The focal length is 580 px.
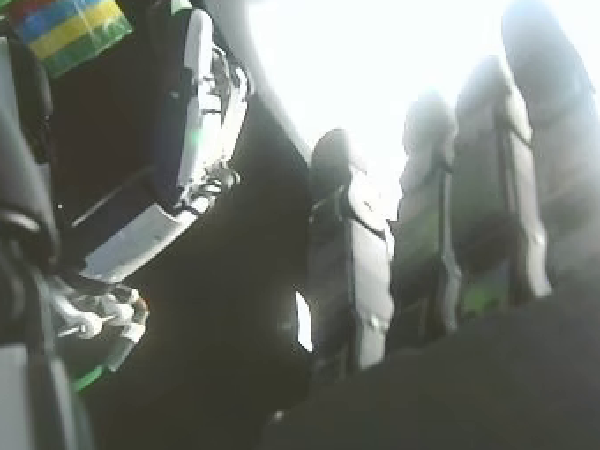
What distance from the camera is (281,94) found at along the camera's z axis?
64.5 cm

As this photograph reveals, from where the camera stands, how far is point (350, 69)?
571mm

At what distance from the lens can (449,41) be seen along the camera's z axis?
0.497 metres

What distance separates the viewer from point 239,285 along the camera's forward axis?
0.971m

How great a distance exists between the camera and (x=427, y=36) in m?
0.505

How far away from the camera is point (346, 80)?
1.907 ft
